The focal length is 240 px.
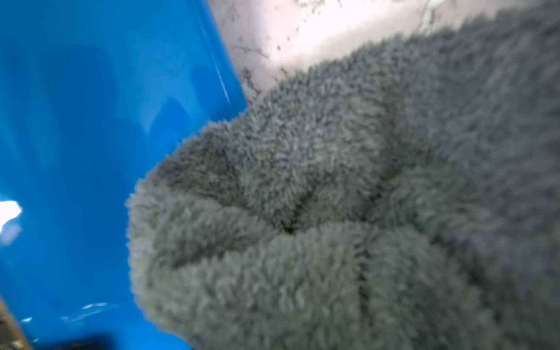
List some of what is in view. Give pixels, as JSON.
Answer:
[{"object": "dark grey cloth", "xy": [354, 236]}]

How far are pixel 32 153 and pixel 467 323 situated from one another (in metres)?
0.149

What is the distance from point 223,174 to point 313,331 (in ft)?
0.160

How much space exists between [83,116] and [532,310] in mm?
149

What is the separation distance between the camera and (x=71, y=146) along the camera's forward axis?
9.1cm

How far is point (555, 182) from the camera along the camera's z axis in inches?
2.45

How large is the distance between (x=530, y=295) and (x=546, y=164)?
3.3cm

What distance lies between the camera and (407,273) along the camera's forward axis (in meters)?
0.067

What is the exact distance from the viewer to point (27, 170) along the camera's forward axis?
91 mm

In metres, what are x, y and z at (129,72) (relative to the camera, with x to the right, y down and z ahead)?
(-0.054, -0.034, 0.090)

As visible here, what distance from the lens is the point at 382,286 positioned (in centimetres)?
6.8

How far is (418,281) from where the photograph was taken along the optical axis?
0.066 meters

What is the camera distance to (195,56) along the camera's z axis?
94mm

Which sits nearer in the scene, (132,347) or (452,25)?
(452,25)

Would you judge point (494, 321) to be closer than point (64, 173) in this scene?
Yes

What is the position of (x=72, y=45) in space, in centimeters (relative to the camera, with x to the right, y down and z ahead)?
(-7.0, -4.1, 8.6)

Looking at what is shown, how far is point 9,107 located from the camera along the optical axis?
8.8 cm

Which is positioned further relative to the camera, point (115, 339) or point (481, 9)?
point (115, 339)
